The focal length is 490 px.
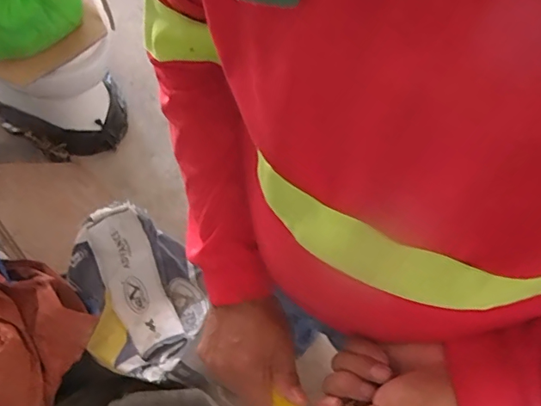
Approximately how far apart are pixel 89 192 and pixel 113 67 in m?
0.462

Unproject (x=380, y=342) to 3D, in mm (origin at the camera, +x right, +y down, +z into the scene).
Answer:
(87, 116, 397)

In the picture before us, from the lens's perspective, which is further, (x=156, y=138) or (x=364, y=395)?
(x=156, y=138)

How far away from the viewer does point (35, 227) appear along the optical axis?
4.242ft

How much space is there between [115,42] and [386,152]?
1696 millimetres

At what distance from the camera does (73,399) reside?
45.15 inches

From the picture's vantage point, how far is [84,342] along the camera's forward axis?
0.950 m

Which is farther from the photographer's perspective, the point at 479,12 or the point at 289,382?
the point at 289,382

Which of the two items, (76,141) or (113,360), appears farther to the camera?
(76,141)

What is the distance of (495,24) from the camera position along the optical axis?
20.0 centimetres

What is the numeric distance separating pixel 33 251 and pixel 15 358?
44.8 centimetres

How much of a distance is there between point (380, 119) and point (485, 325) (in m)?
0.199

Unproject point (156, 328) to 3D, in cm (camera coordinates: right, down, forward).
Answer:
(-24.3, 26.5, 97.0)

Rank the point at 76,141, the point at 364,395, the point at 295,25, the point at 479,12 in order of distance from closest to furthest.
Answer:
the point at 479,12
the point at 295,25
the point at 364,395
the point at 76,141

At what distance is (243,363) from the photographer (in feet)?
1.364

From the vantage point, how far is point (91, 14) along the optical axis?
4.340 feet

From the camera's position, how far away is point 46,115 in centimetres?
142.7

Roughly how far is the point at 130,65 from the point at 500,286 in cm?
169.1

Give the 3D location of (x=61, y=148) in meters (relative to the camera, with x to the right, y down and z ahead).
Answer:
(-0.687, -0.172, 1.544)

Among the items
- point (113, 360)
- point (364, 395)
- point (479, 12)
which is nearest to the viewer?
point (479, 12)

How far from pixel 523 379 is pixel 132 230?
848mm

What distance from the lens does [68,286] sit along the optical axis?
38.63 inches

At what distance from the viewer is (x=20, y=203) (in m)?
1.294
